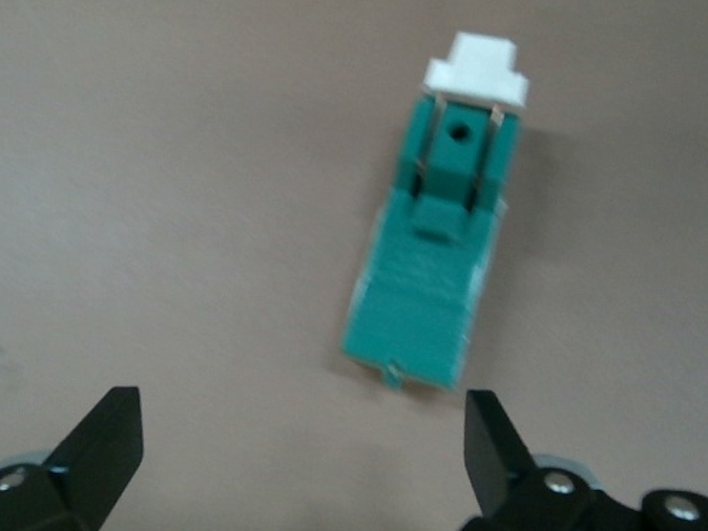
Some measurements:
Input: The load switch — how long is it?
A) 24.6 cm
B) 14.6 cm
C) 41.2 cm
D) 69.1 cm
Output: B) 14.6 cm
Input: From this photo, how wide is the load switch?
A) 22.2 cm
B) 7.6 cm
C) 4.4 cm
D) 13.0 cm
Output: C) 4.4 cm
